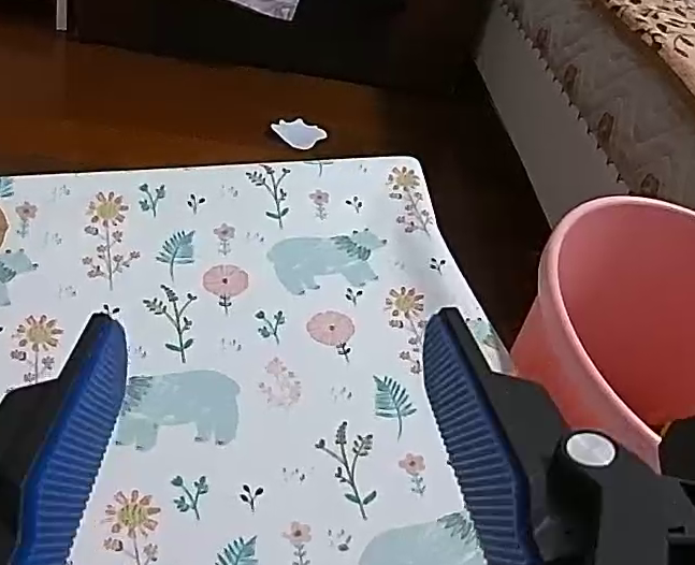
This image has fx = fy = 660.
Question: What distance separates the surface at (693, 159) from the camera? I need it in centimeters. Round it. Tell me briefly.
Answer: The distance between the lens and the surface at (693, 159) is 73 centimeters.

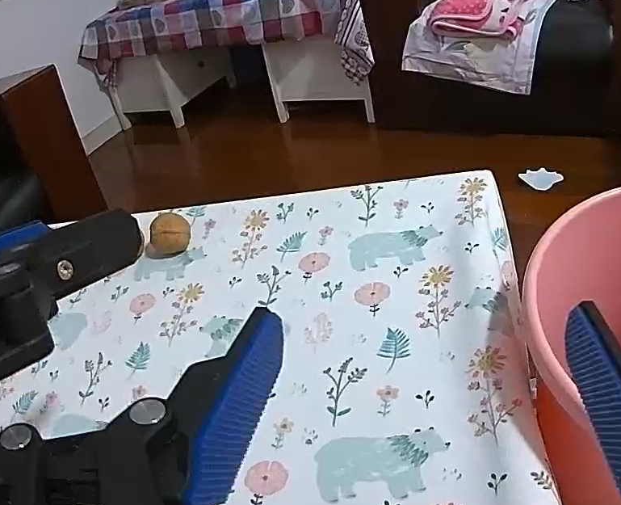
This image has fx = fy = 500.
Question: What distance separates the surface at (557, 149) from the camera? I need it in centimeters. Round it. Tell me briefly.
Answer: The distance between the lens and the surface at (557, 149) is 126 centimeters.

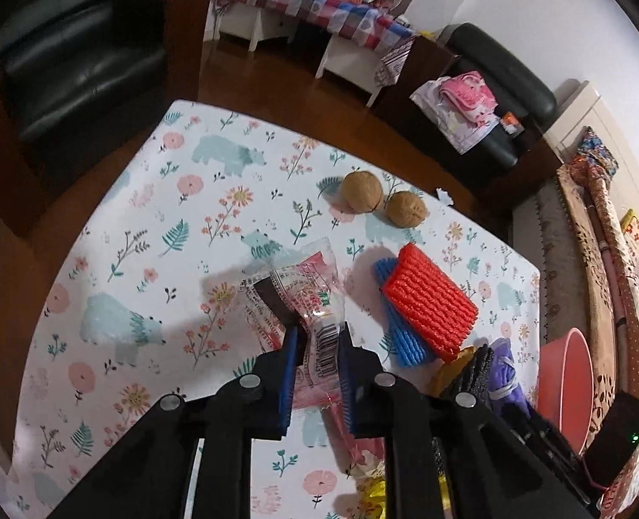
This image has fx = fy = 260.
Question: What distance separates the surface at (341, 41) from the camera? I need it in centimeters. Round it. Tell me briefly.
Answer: The distance between the lens and the surface at (341, 41) is 105 centimeters.

